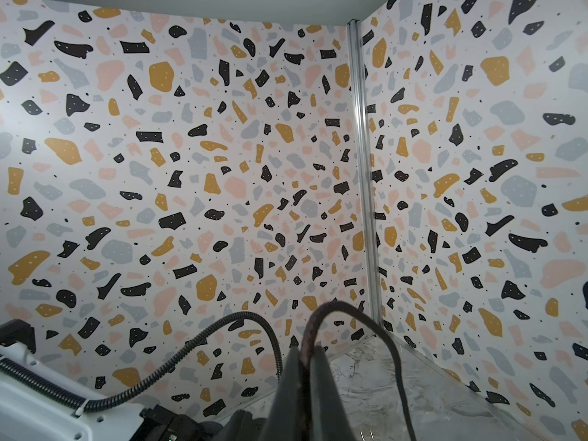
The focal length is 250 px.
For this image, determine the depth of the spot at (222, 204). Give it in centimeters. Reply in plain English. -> The distance from the camera to the spot at (222, 204) is 68.1cm.
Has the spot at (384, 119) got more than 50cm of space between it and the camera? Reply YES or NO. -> YES
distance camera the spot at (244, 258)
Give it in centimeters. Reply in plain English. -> The spot at (244, 258) is at a depth of 71.5cm.
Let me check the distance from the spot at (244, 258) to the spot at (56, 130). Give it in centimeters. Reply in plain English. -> The distance of the spot at (244, 258) from the spot at (56, 130) is about 48.3cm.
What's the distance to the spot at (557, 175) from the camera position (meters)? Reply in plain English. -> Relative to the camera, the spot at (557, 175) sits at a depth of 0.403m.
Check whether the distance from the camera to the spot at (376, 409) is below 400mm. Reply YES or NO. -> NO
